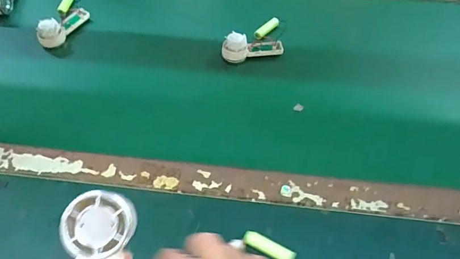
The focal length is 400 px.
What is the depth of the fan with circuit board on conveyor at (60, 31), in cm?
63.5
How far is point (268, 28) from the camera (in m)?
0.645
